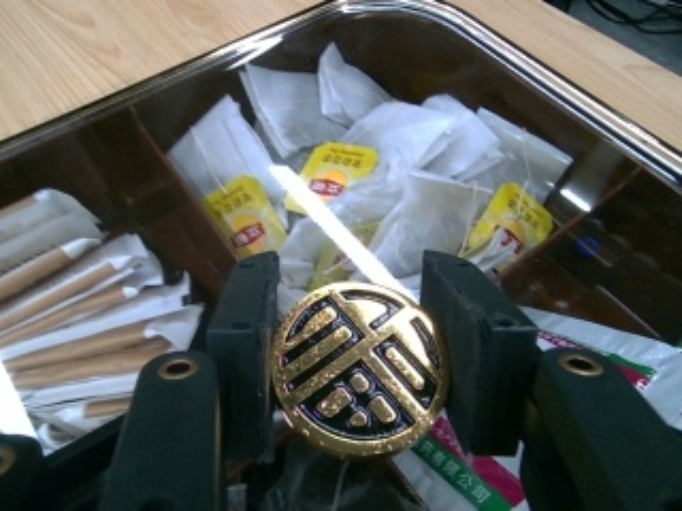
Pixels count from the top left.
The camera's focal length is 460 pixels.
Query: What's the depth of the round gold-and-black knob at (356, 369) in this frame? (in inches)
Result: 3.3 in
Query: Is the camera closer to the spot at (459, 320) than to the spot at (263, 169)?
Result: yes
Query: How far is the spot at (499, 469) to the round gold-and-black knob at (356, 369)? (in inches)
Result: 2.5 in
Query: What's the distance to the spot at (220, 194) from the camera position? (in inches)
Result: 6.6 in
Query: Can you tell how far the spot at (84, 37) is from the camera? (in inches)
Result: 10.7 in
